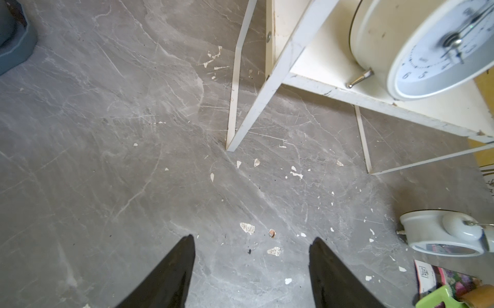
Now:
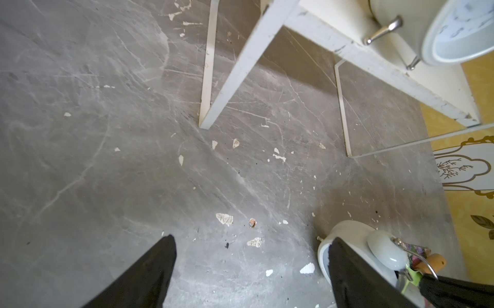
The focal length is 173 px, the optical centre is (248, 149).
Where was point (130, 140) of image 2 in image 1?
[175, 161]
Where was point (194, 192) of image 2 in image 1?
[222, 203]
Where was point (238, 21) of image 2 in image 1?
[258, 60]
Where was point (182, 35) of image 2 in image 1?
[213, 77]
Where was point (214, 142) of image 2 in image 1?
[239, 162]
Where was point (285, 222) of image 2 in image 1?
[303, 234]
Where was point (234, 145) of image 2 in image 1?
[255, 164]
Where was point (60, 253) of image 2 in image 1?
[129, 245]
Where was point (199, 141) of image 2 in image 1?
[226, 161]
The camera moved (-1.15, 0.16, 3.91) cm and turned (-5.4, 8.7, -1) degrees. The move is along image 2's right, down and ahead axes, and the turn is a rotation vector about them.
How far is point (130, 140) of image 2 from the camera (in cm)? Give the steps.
In image 1: (175, 161)
Lens distortion: small
Without the rotation = (175, 161) rotated by (5.4, -8.7, 1) degrees = (142, 143)
Disparity in x = 142 - 130 = 12 px
Pixels from centre = 142 - 248 = -106 px
Depth = (focal length * move right - pixels from centre * move ahead) / disparity = (173 * (-1.15) - (-106) * 3.91) / 12 = (-198.95 - (-414.46)) / 12 = 215.51 / 12 = 18.0 cm
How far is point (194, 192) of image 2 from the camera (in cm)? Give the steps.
In image 1: (222, 203)
Lens distortion: small
Without the rotation = (222, 203) rotated by (5.4, -8.7, 1) degrees = (194, 186)
Disparity in y = 186 - 192 = -6 px, too small to triangulate
Estimated depth: about 19.4 cm
